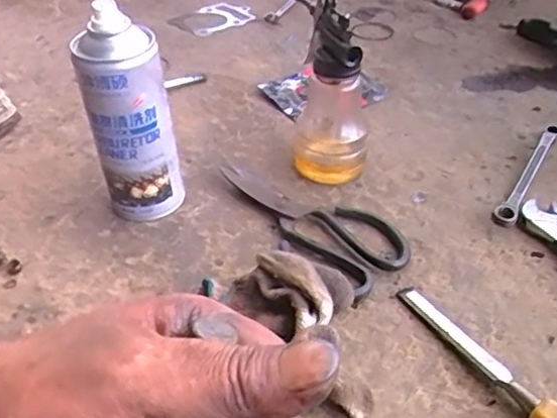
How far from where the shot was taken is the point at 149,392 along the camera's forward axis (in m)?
0.185

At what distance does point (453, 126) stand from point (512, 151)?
0.274ft

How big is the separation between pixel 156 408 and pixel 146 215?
0.378 metres

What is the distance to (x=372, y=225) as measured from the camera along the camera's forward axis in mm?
549

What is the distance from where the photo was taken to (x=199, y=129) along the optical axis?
0.676m

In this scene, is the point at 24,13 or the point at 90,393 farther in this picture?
the point at 24,13

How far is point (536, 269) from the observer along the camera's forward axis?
0.514 metres

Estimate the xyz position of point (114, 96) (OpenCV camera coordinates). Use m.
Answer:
(-0.124, -0.086, 0.475)

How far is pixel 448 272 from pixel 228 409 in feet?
1.181

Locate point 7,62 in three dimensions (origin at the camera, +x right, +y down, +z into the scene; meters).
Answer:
(-0.347, -0.189, 0.811)

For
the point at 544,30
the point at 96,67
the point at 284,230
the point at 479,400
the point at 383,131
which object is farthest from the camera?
the point at 544,30

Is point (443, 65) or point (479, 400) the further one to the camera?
point (443, 65)

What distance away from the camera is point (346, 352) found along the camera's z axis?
444mm

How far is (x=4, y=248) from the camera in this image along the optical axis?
1.759ft

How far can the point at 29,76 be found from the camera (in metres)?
0.784

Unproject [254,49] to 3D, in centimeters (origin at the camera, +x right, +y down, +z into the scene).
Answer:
(-3.2, -21.7, 84.1)

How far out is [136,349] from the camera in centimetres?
19.2

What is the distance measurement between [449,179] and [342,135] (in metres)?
0.132

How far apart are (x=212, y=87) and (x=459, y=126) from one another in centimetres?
30.0

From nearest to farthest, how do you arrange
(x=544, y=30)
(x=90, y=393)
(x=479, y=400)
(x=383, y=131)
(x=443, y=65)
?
(x=90, y=393) → (x=479, y=400) → (x=383, y=131) → (x=443, y=65) → (x=544, y=30)

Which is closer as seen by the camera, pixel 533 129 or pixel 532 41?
pixel 533 129

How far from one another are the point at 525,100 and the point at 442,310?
401mm

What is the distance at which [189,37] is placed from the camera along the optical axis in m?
0.873
